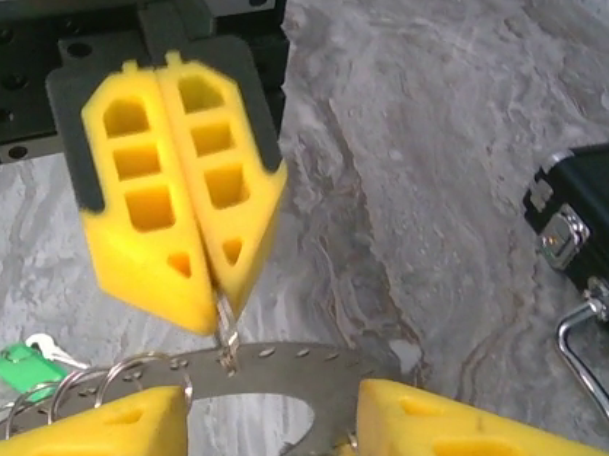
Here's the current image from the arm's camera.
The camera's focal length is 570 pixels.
**Question:** What is the Euclidean distance from the gripper fingertips to the green key at pixel x=21, y=366 (meters)? A rough figure will do. Number only.
**Answer:** 0.27

